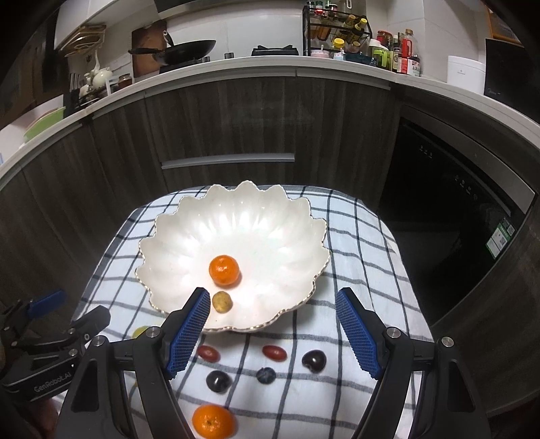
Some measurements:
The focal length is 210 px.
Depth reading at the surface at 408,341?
The distance between the lens and the surface at 408,341 is 61 mm.
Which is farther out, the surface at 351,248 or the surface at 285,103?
Of the surface at 351,248 and the surface at 285,103, the one farther from the camera is the surface at 285,103.
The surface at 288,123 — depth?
The depth of the surface at 288,123 is 684 mm.
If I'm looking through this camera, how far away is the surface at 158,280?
The surface at 158,280 has a depth from the camera of 263 mm.
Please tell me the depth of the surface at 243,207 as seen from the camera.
Measured from the camera, the surface at 243,207 is 389 mm away.
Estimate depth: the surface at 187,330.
The surface at 187,330 appears at a camera distance of 77 mm.
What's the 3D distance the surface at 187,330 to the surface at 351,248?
Straight-line distance, the surface at 187,330 to the surface at 351,248: 317 mm.
